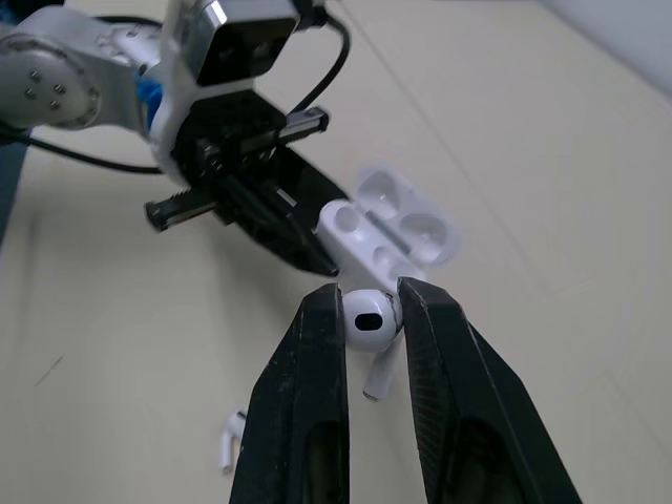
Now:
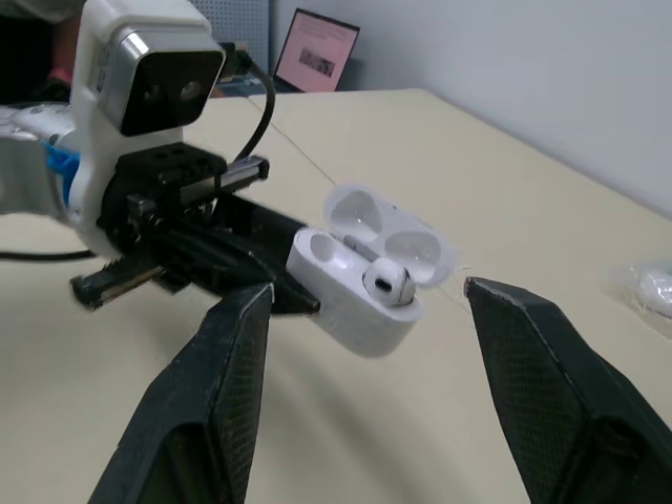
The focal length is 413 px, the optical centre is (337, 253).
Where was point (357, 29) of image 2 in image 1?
out of view
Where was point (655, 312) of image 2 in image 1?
out of view
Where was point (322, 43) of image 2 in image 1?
out of view
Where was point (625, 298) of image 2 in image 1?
out of view
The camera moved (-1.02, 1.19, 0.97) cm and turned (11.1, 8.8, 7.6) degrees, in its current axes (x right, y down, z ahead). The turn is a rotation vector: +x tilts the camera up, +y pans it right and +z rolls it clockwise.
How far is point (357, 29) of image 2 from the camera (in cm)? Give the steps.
In image 1: out of view, so can't triangulate
Depth by eye ~ 98.8 cm
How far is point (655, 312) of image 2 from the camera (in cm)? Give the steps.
In image 1: out of view, so can't triangulate
Depth by eye ~ 37.6 cm
